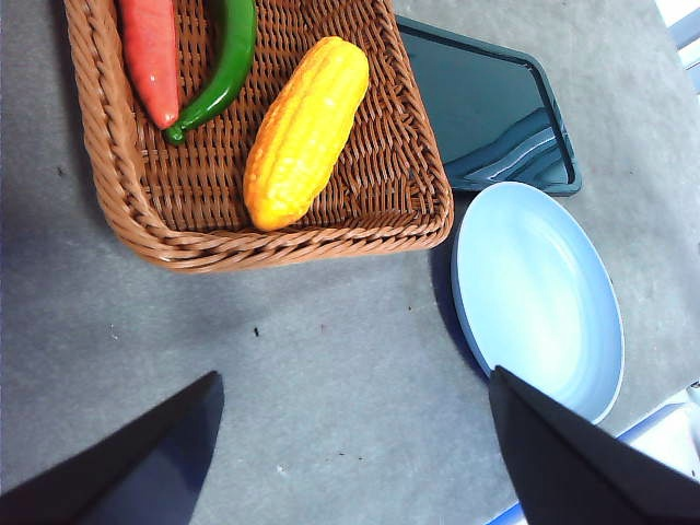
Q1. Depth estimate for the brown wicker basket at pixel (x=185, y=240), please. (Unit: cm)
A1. 20.1 cm

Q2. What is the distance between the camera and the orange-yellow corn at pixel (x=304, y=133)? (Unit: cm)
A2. 27.0 cm

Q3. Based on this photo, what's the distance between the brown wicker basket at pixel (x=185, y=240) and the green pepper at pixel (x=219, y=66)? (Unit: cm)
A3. 12.9 cm

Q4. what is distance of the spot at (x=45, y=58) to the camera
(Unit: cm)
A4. 25.9 cm

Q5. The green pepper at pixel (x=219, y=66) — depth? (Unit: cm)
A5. 28.1 cm

